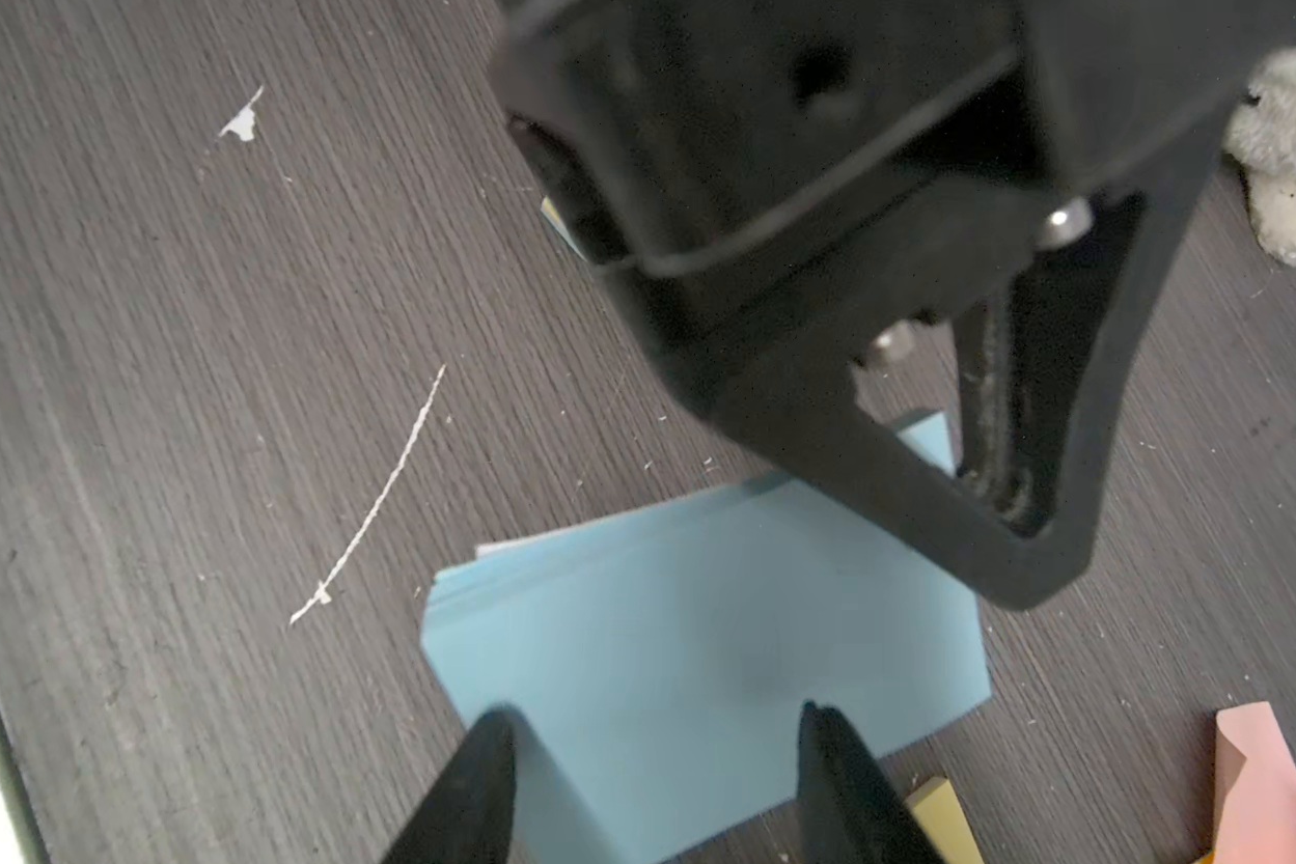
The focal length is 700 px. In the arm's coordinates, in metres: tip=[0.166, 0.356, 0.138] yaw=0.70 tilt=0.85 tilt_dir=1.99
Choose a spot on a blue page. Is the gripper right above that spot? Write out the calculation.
Blue page: at (691, 614)
Spot straight below the gripper: (672, 738)
Offset right in the picture: about 0.001 m
Offset up in the picture: about 0.015 m
Picture right, in the arm's axes = (cos(yaw), sin(yaw)) = (cos(0.70), sin(0.70)) = (0.765, 0.644)
Picture up, in the arm's axes = (-sin(yaw), cos(yaw)) = (-0.644, 0.765)
Move = offset right * picture right + offset up * picture up = 0.001 * (0.765, 0.644) + 0.015 * (-0.644, 0.765) = (-0.009, 0.012) m
Goal = tip + move = (0.166, 0.356) + (-0.009, 0.012) = (0.157, 0.368) m
Length of the move = sqrt((-0.009)^2 + 0.012^2) = 0.015 m
Lined up (within 0.02 m)? 0.015 < 0.02, so yes
